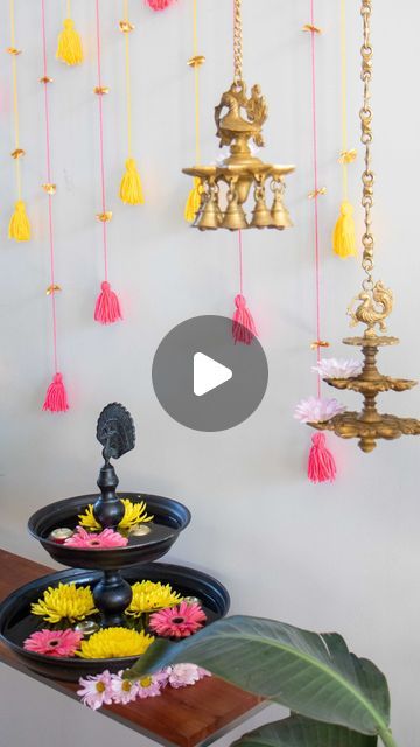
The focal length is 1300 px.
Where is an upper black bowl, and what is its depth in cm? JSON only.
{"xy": [116, 556], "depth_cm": 177.4}
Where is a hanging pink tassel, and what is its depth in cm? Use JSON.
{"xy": [321, 461], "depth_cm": 182.4}
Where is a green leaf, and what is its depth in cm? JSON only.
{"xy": [285, 669], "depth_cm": 146.8}
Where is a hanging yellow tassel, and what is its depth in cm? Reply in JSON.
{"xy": [345, 232], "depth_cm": 176.4}
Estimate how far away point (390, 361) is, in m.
1.765
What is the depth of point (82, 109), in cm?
210.7
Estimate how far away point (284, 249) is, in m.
1.863
